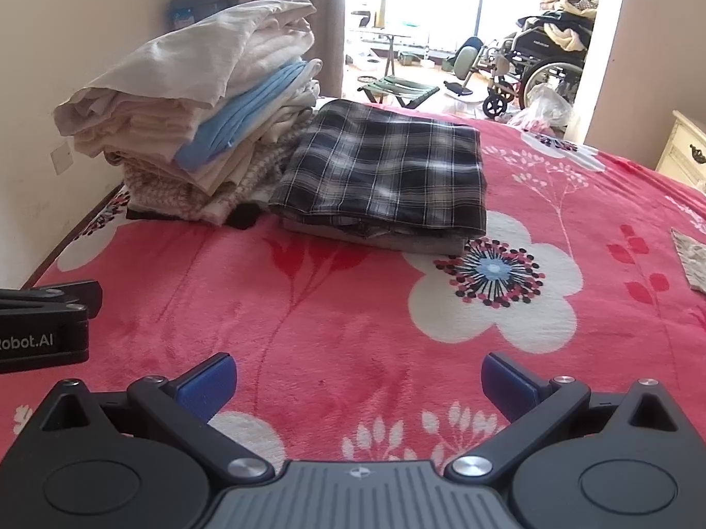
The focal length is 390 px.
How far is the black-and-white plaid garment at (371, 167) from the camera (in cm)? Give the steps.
True size ≈ 23.3 cm
Edges: (292, 156), (485, 185)
Size in pixels = √((485 − 292)² + (185 − 156)²) = 195 px
Distance = focal length × true size ÷ size in pixels = 390 × 23.3 ÷ 195 = 46.6 cm
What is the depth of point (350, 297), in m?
0.391
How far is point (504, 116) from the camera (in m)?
2.030
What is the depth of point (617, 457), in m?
0.052
